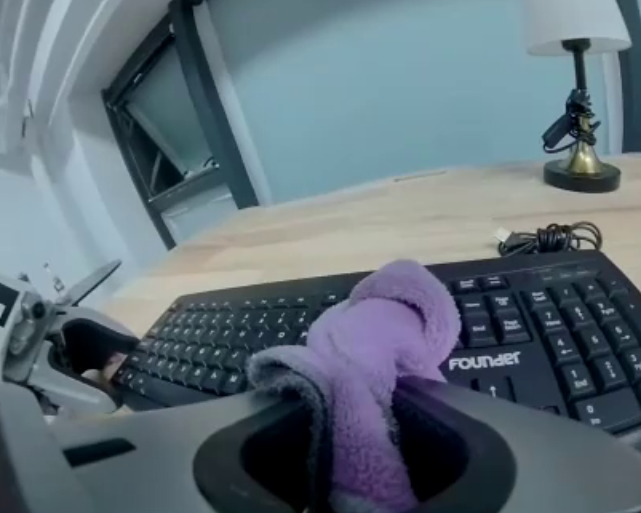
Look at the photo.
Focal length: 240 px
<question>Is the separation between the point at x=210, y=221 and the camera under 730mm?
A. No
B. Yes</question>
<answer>A.</answer>
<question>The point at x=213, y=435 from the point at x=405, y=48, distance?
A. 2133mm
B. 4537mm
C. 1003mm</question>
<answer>C.</answer>
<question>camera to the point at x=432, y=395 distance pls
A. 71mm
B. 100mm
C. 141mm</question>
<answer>A.</answer>
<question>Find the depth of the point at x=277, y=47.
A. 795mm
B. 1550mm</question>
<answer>A.</answer>
